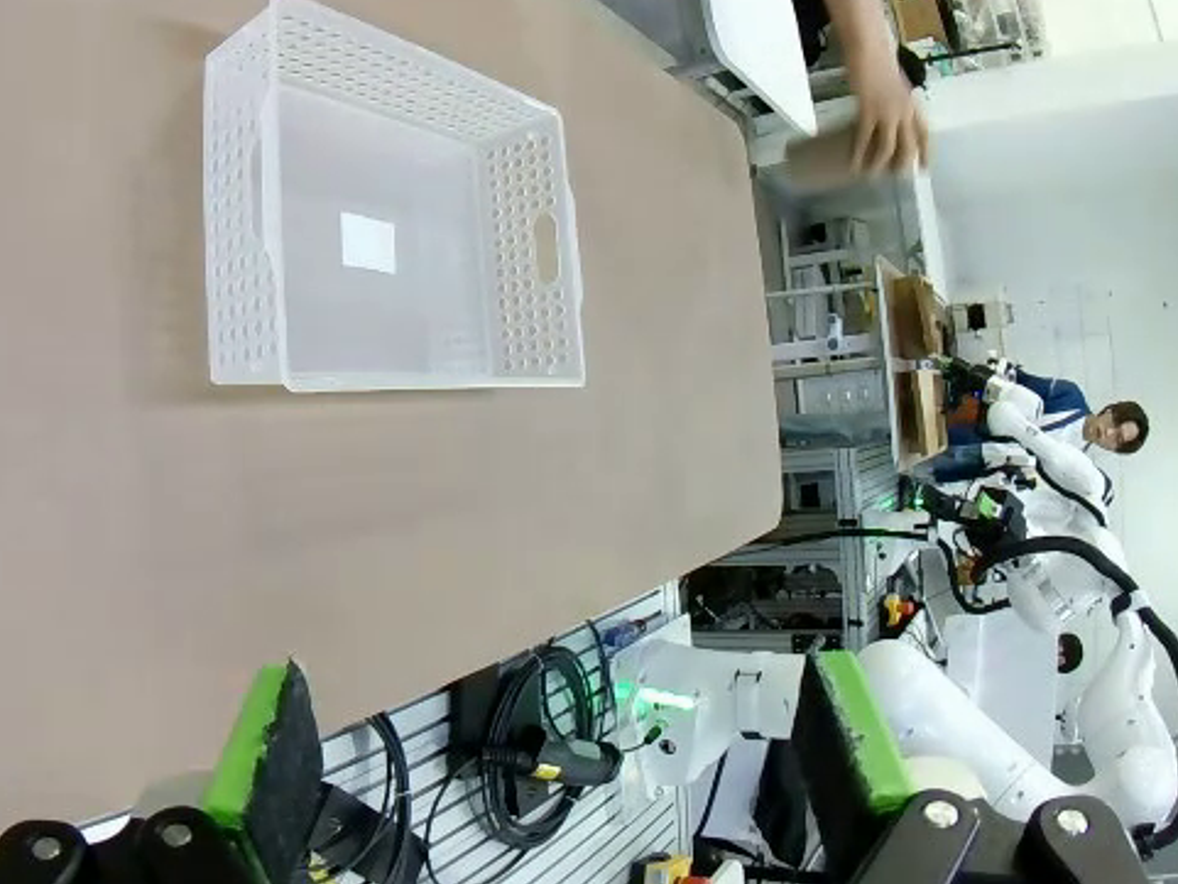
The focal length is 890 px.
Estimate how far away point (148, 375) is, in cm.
42.5
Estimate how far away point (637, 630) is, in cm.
113.2
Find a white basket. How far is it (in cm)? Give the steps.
Pixel: (388, 199)
Edge pixels: (387, 32), (396, 390)
Size in pixels = √((396 − 387)² + (390 − 32)²) = 358 px
Physical size ≈ 21.5 cm
Depth = focal length × physical size ÷ size in pixels = 890 × 21.5 ÷ 358 = 53.4 cm
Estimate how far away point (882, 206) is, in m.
4.142
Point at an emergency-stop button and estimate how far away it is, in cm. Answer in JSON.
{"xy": [674, 875], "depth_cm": 108.9}
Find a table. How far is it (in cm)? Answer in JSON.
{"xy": [23, 446], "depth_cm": 36.4}
